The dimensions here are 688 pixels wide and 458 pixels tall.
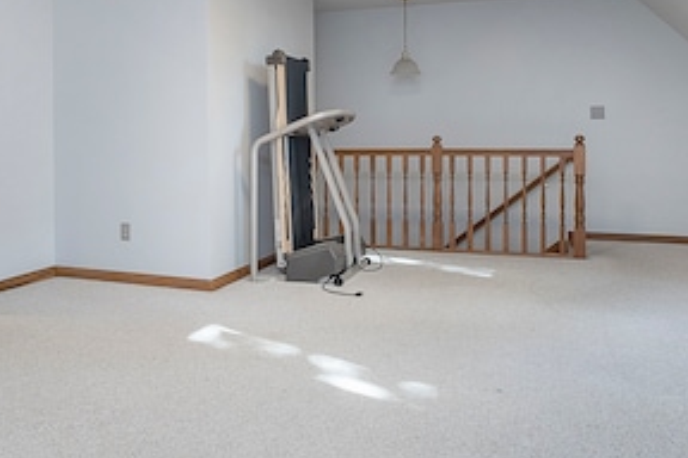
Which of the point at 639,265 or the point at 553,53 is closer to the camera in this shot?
the point at 639,265

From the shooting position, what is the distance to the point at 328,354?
3.55 m

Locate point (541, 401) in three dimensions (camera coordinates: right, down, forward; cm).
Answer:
(77, 66, 298)

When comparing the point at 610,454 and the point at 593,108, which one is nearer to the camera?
the point at 610,454

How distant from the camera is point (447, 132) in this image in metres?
7.58

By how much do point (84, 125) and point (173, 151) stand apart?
0.75 m

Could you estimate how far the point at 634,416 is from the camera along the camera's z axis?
286 centimetres

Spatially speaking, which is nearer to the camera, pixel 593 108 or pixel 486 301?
pixel 486 301

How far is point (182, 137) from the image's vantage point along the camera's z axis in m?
4.76

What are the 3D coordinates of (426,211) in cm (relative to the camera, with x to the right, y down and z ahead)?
(86, -22, 763)

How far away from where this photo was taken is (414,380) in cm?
320

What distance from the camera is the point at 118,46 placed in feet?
15.8

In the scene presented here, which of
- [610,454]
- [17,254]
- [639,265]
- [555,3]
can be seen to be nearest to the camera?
[610,454]

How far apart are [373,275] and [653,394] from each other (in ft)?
8.57

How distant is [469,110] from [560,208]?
142 centimetres

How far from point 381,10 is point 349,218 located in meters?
3.03

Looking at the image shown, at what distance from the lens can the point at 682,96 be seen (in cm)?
689

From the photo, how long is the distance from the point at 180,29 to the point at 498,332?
2.77m

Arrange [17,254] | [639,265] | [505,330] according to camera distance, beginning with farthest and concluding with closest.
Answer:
[639,265] → [17,254] → [505,330]

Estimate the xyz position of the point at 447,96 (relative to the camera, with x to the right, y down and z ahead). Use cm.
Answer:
(109, -142, 750)

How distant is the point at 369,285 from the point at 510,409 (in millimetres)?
2287

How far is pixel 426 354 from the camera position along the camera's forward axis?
356 centimetres

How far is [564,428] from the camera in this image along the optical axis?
2.73 meters
